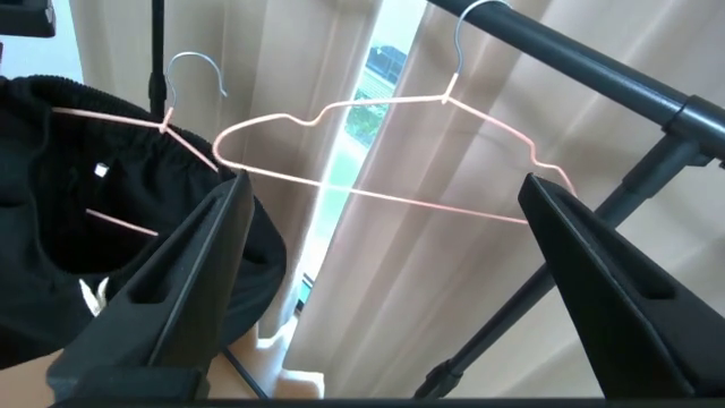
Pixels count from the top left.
range to pixel (579, 144) (cm):
48.5
lens-to-pixel (553, 125) distance (cm):
50.1
pixel (548, 314) z-depth (cm):
59.4
pixel (256, 85) vs pixel (637, 196) closest:
pixel (637, 196)
measured distance pixel (256, 85) to pixel (637, 196) (cm):
72.8
